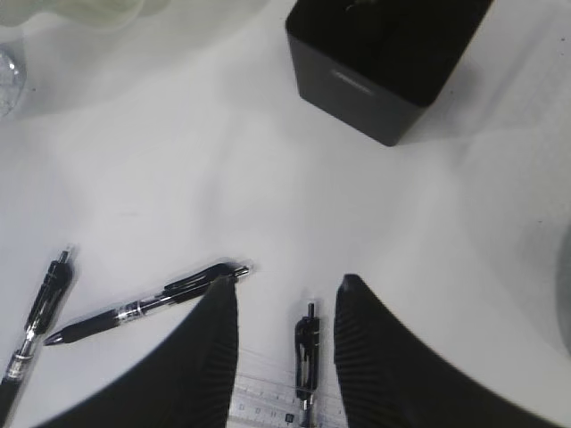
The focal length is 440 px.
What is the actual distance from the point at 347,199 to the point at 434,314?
91mm

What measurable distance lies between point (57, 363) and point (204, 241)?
13.1 cm

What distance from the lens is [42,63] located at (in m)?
0.319

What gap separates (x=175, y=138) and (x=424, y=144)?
0.168 m

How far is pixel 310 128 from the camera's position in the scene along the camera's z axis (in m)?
0.295

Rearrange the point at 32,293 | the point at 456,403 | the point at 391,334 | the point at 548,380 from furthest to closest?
1. the point at 32,293
2. the point at 548,380
3. the point at 391,334
4. the point at 456,403

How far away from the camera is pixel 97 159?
31.0 centimetres

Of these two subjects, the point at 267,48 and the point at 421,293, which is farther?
the point at 267,48

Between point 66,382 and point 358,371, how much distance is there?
279 millimetres

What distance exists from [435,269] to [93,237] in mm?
231

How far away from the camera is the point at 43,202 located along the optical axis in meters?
0.312

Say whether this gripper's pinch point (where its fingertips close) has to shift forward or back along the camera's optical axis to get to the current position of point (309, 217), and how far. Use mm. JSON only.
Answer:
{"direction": "forward", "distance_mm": 170}

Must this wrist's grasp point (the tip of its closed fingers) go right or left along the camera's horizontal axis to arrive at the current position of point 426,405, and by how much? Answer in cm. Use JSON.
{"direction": "right", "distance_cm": 2.1}

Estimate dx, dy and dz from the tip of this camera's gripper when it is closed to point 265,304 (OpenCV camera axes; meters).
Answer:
(-0.013, 0.045, 0.169)

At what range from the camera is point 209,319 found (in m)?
0.092

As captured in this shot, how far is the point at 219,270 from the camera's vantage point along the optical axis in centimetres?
28.7

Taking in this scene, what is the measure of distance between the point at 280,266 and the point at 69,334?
0.489 ft

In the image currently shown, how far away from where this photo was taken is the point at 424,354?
80 millimetres

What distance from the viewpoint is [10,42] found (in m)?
0.320

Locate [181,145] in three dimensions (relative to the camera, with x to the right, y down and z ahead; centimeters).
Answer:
(-7.3, -3.6, 30.4)

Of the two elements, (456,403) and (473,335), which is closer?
(456,403)

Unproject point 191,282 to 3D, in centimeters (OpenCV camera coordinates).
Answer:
(-6.3, 5.6, 28.9)

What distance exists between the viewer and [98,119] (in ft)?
1.022

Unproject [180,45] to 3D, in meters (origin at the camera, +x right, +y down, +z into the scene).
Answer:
(-0.074, -0.107, 0.309)

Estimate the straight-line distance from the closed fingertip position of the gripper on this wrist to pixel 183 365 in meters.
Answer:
0.048

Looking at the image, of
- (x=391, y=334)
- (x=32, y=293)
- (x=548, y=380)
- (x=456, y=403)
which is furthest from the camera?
(x=32, y=293)

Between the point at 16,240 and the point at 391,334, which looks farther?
the point at 16,240
